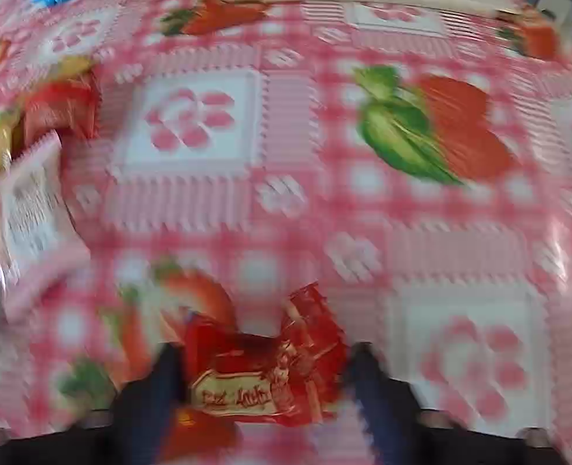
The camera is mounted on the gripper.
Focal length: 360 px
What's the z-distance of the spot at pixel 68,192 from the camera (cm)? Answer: 16 cm
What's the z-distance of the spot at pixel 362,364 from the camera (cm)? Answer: 10 cm
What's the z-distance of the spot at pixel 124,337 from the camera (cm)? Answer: 13 cm
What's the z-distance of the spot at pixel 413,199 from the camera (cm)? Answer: 15 cm
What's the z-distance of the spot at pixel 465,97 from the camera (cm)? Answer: 18 cm
